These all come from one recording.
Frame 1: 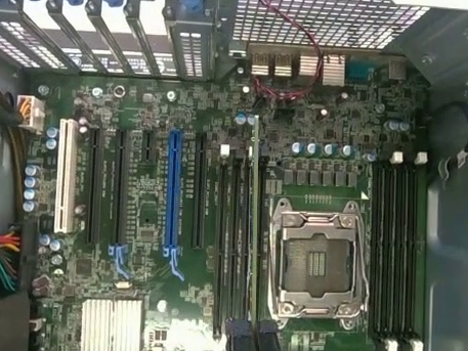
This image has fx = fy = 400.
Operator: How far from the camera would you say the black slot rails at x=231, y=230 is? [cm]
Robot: Approx. 31.8 cm.
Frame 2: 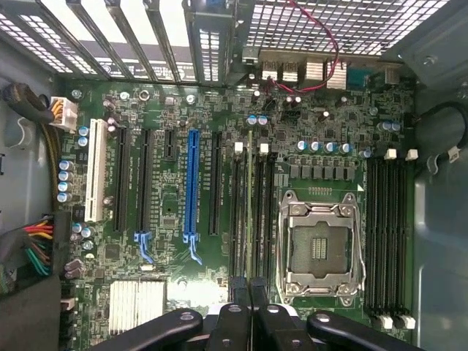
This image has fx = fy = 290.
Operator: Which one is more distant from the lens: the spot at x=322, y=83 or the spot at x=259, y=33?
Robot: The spot at x=322, y=83.
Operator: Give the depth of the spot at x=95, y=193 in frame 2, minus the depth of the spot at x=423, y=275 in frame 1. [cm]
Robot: -8.9 cm.
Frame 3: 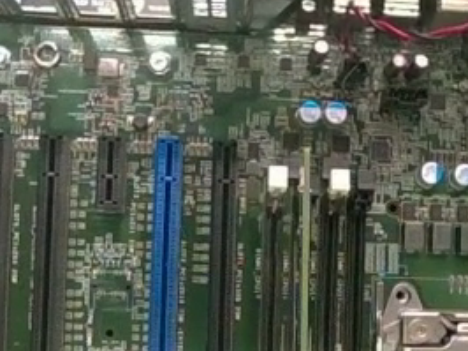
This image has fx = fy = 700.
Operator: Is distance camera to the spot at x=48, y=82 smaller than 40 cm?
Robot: Yes.
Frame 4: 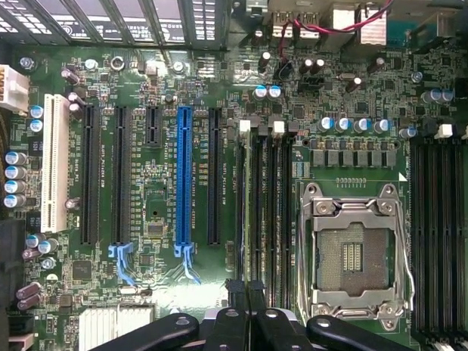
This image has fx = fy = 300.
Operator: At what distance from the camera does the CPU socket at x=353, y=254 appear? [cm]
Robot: Approx. 20.5 cm.
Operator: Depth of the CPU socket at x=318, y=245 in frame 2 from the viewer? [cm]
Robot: Approx. 25.8 cm.
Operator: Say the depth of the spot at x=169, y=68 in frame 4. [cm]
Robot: Approx. 20.4 cm.
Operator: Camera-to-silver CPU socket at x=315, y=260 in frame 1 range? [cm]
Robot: Approx. 32.0 cm.
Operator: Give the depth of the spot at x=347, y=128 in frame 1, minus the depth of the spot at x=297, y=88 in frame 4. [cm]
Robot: 12.2 cm.
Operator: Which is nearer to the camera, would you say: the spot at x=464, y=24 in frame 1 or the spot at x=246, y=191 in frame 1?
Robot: The spot at x=464, y=24 in frame 1.
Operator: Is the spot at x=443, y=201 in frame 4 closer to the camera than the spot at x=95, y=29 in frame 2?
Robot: No.
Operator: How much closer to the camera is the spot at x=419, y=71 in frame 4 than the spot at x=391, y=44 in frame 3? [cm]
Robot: 4.9 cm.
